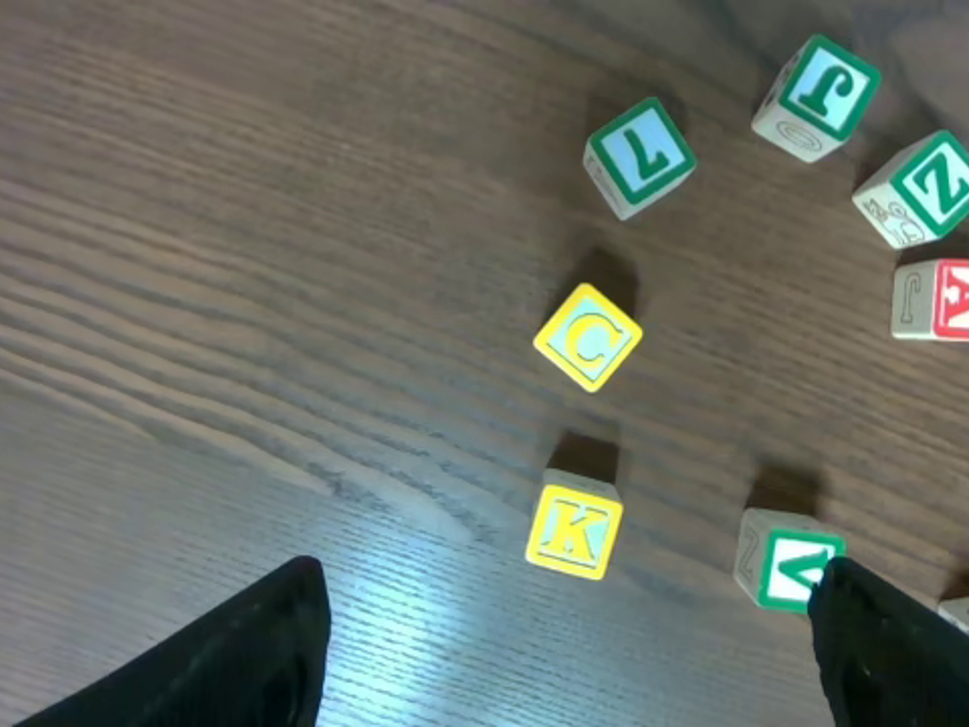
the cube at (949, 301) horizontal offset from tool tip:
0.14 m right
gripper advance to level with the cube at (949, 301):
0.16 m
